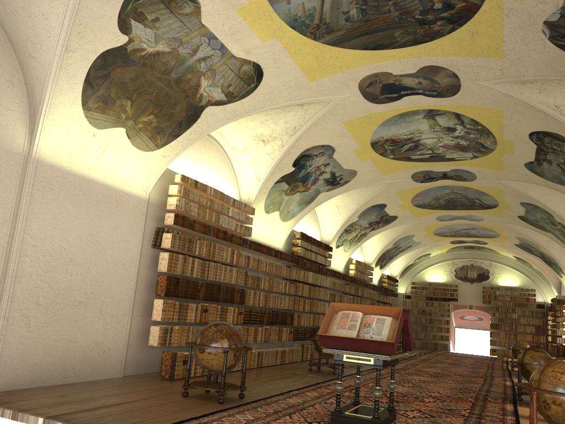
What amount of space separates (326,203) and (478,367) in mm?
10225

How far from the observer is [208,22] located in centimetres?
915

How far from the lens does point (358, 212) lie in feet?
72.3

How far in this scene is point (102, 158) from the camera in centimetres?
1009

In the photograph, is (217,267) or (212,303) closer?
(217,267)

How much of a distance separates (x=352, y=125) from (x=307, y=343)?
10743 mm

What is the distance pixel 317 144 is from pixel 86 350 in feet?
28.5

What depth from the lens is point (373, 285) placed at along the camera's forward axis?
96.6ft

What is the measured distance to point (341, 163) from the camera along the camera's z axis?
55.0 feet

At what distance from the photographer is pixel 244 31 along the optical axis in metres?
9.60

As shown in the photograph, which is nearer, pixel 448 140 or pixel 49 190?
pixel 49 190

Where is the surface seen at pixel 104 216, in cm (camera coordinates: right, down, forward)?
(-375, -12, 1030)

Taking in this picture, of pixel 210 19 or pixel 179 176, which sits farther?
pixel 179 176

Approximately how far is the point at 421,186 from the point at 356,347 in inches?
556

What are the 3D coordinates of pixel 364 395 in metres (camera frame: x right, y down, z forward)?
(1.87, 3.96, 11.15)

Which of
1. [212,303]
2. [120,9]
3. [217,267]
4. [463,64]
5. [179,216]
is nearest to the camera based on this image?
[120,9]

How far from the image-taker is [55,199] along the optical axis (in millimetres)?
9169

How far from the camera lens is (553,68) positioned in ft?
31.4

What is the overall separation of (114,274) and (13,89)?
13.6ft

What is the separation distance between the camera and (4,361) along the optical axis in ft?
27.1

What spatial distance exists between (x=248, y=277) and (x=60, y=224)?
22.0 ft

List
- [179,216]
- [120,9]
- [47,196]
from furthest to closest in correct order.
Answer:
[179,216] > [47,196] > [120,9]

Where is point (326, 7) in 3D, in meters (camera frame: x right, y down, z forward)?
(0.84, -4.05, 9.24)
